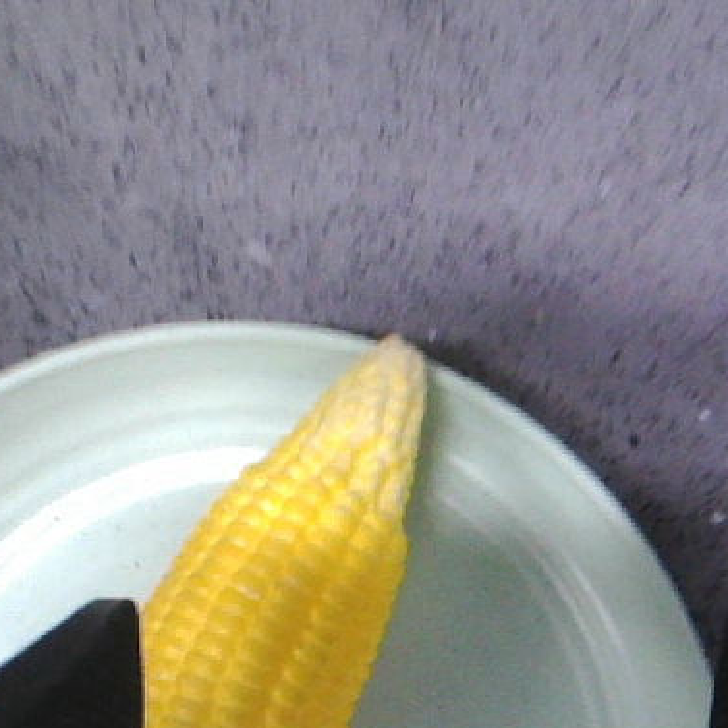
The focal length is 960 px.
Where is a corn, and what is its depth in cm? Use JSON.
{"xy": [265, 622], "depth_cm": 16.6}
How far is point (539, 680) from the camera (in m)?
0.202
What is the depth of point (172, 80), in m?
0.221
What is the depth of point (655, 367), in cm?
23.0
